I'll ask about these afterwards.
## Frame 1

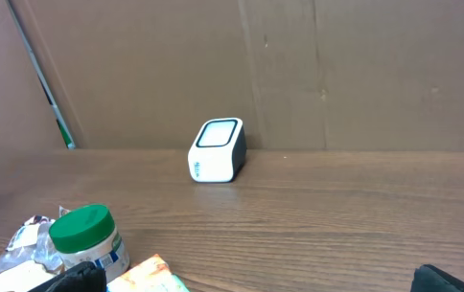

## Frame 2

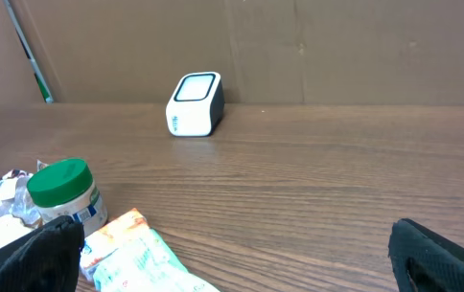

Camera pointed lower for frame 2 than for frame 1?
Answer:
yes
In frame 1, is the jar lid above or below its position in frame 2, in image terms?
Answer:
below
